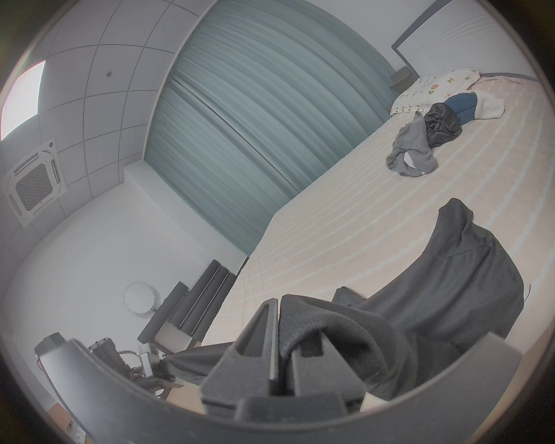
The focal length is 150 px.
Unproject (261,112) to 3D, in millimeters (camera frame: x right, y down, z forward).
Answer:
(-163, -1184, 1387)

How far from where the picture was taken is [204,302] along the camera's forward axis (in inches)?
74.44

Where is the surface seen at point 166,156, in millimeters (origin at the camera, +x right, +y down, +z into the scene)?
(-1849, -1103, 2025)

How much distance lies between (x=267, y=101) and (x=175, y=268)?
8.834 feet

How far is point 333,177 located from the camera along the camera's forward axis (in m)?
1.009

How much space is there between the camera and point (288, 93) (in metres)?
1.215

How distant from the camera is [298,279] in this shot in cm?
49.2

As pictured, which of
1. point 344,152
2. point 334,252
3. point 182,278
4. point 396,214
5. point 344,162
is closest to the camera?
point 396,214

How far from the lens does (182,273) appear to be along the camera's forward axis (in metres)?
2.158

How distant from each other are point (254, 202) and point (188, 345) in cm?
228.8

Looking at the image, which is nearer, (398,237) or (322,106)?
(398,237)

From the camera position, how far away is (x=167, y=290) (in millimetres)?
1874

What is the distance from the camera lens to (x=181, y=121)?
162.7cm

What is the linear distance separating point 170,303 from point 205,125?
238.6 cm

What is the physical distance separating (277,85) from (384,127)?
43.42 inches

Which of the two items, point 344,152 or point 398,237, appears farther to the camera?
point 344,152

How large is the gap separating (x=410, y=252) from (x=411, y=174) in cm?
27.8

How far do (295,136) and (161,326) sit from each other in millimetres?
2798

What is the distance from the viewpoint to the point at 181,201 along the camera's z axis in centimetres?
241.1

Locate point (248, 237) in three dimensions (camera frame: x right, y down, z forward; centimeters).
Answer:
(-48.5, 24.6, 249.7)

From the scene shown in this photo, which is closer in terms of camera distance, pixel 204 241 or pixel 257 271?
pixel 257 271

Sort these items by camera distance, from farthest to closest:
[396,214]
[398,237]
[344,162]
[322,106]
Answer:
1. [322,106]
2. [344,162]
3. [396,214]
4. [398,237]

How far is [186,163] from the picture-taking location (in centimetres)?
200.0
